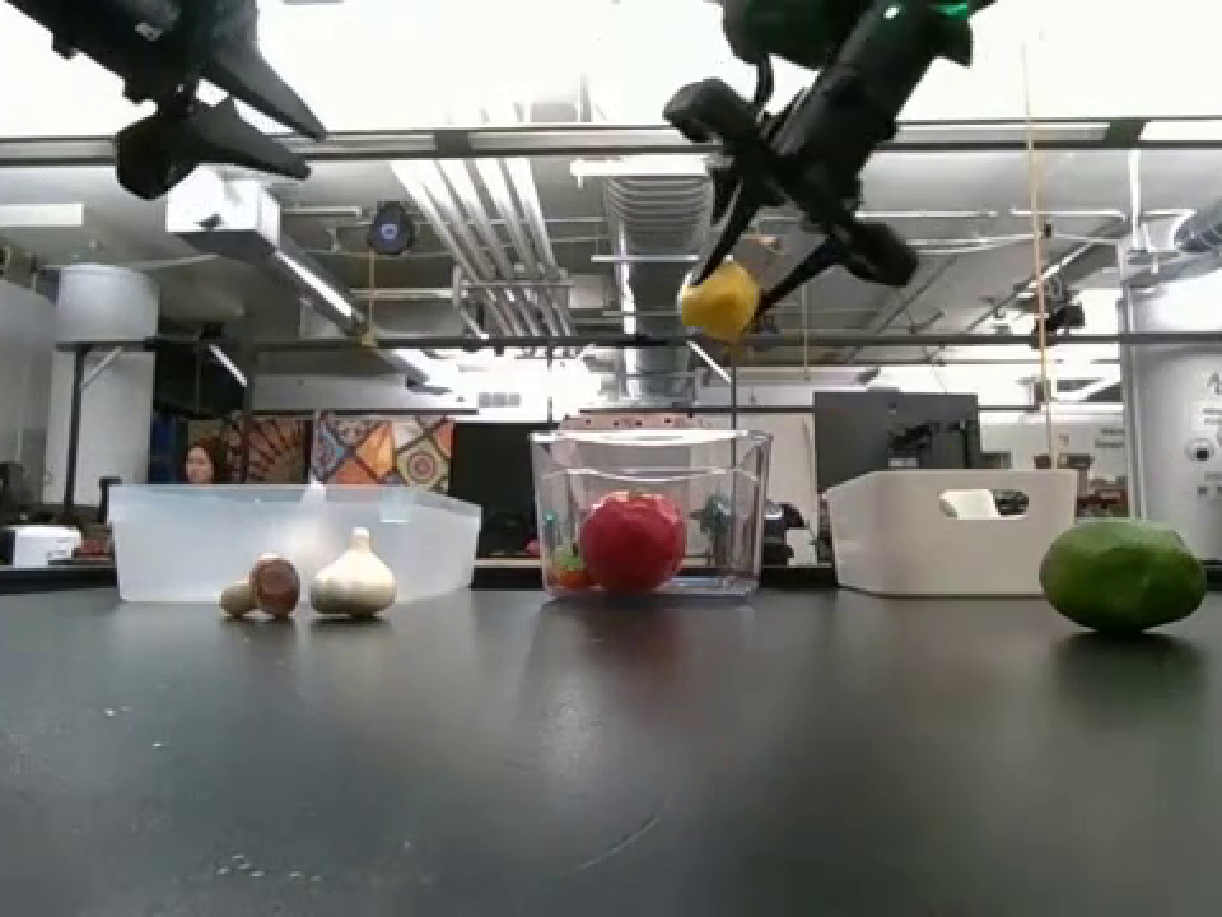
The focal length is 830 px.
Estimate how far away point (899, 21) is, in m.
0.49
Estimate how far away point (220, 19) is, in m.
0.47
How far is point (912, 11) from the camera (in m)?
0.49
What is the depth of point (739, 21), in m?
0.54
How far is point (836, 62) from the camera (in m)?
0.51
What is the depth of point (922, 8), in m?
0.49
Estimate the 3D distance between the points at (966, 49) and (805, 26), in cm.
9.7
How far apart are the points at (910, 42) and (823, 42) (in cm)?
5.7
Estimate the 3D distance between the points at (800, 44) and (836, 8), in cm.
2.8
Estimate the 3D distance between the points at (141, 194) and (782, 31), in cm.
42.5
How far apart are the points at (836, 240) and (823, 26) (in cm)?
13.1
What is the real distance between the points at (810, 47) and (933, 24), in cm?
7.5
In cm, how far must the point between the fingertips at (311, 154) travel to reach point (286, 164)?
1.8
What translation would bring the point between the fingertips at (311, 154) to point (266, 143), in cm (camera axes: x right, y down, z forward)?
-3.0, -0.7, 0.3
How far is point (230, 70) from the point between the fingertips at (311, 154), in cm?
6.6
